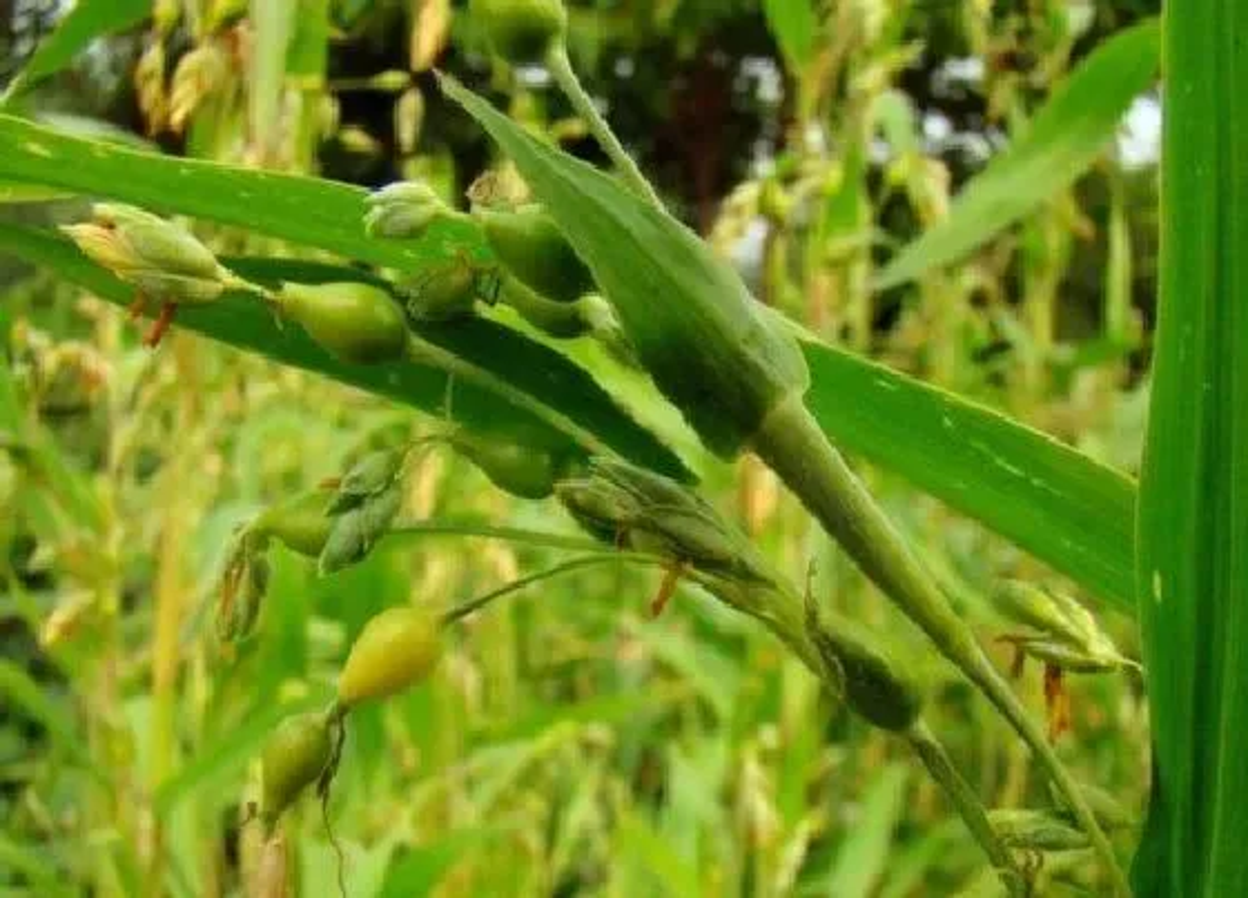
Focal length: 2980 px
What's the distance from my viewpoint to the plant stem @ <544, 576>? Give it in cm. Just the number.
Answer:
21.4
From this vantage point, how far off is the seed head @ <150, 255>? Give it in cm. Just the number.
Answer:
21.6
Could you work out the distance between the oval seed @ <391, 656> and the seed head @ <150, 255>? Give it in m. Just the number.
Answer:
0.034
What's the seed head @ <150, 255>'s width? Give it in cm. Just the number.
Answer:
0.5
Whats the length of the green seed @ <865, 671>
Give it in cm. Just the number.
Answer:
1.2
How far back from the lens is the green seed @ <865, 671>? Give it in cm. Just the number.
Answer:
20.7
